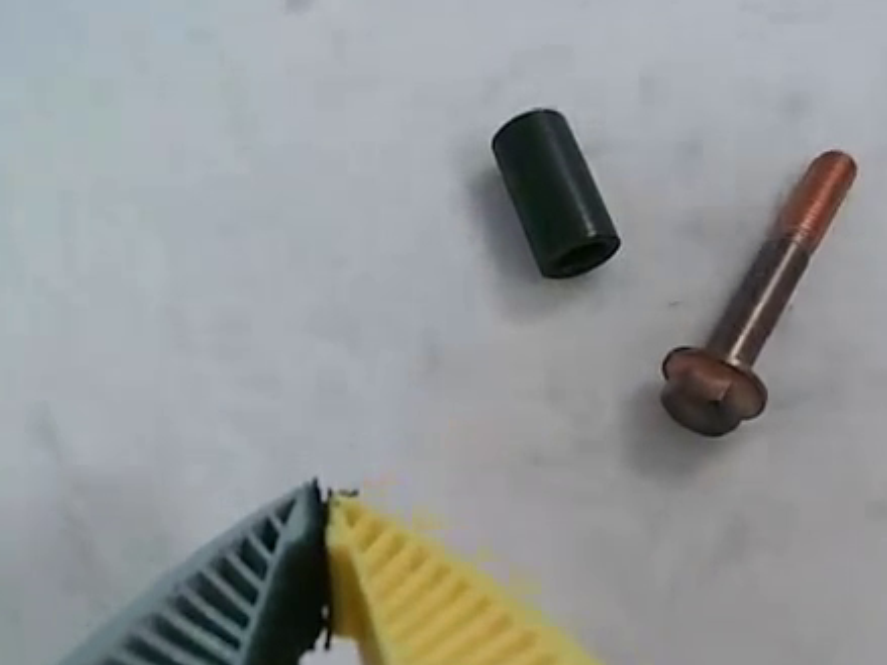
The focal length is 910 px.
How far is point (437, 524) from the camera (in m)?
0.18
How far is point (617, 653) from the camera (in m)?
0.17
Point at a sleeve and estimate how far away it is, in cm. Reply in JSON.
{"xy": [554, 195], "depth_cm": 19.4}
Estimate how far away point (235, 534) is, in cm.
11.7
